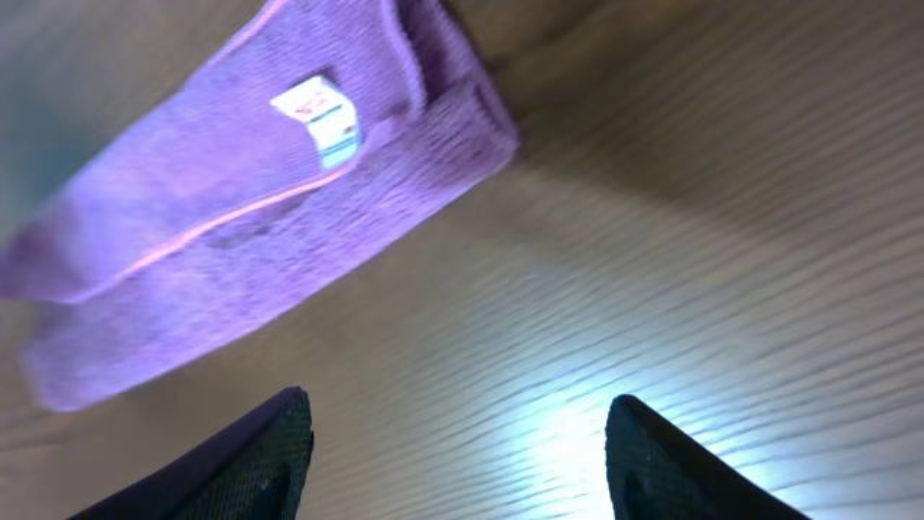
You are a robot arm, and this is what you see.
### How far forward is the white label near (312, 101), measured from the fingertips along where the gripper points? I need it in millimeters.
118 millimeters

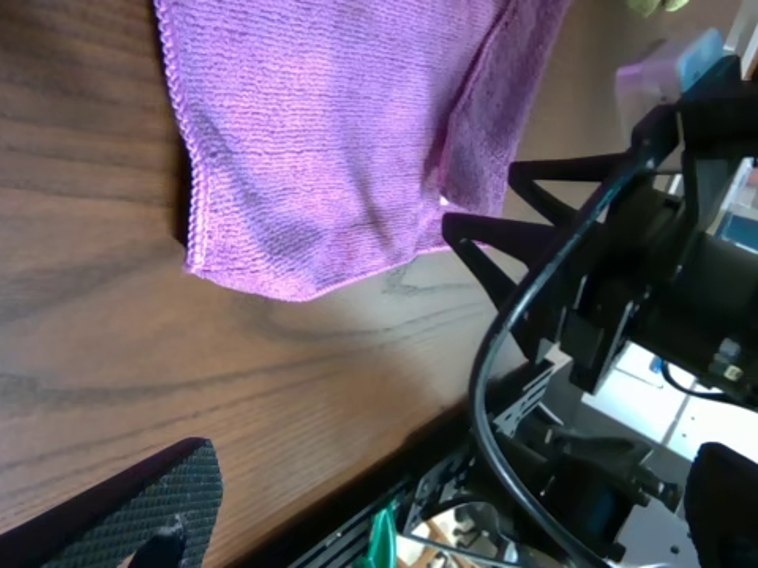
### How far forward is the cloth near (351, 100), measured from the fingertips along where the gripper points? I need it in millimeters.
149 millimeters

